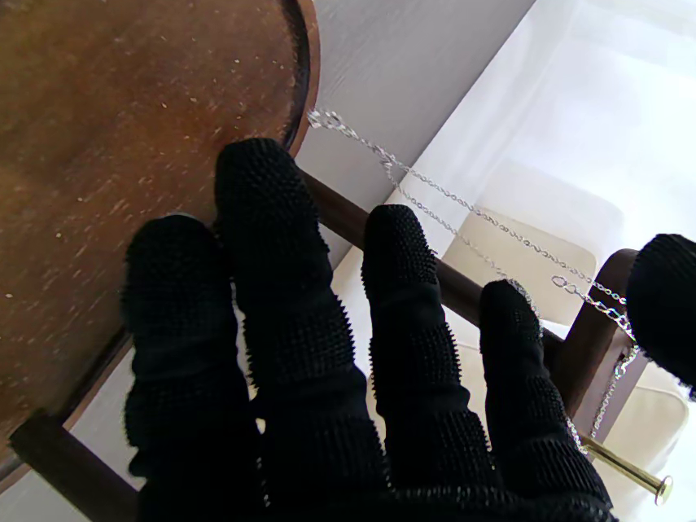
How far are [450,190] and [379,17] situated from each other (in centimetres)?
19.3

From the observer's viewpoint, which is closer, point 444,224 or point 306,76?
point 306,76

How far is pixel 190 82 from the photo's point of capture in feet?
0.474

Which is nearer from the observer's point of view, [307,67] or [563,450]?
[563,450]

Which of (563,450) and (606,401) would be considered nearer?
(563,450)

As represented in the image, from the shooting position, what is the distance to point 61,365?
17.5 centimetres

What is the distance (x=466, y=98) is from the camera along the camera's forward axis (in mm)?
414

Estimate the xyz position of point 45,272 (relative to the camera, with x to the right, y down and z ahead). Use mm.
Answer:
(-88, 3, 145)

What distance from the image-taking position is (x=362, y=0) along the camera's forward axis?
0.198 meters

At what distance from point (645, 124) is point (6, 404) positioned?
1.507 ft

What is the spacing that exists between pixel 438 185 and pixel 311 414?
0.335 metres

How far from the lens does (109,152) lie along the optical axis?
13.7 cm

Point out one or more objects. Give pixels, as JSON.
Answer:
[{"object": "silver necklace", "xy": [479, 214]}, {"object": "brass peg", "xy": [628, 469]}]

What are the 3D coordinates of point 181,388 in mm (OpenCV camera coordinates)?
(-29, 23, 86)

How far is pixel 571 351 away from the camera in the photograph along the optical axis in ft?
0.493

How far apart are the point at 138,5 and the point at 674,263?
0.433 feet

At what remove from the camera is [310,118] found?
0.214m

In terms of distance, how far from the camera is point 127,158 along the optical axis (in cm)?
14.3
